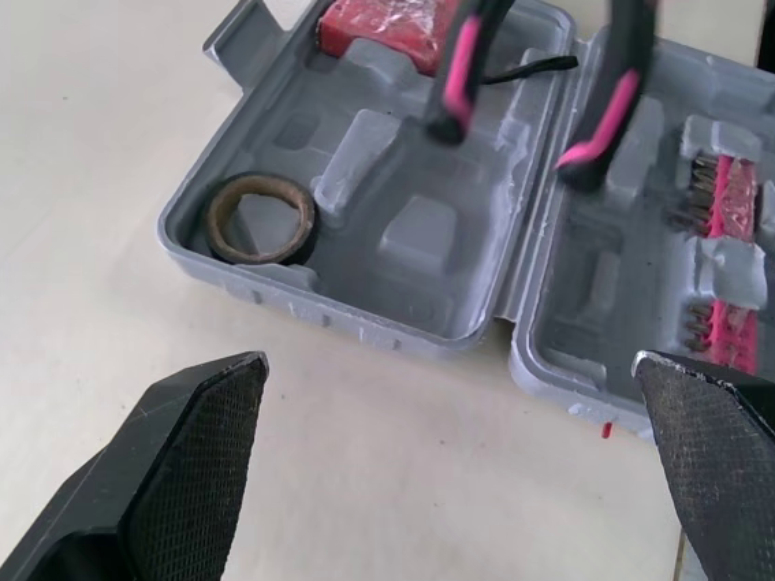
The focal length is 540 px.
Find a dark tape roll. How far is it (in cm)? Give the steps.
Location: (220, 205)
Opposite edges: (204, 218), (316, 218)
Apparent size = 316 - 204 = 112 px
Physical size ≈ 4.0 cm
Distance = focal length * physical size / apparent size = 540 * 4.0 / 112 = 19.3 cm
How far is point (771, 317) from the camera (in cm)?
21.1
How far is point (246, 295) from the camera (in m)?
0.187
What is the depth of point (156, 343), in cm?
18.3
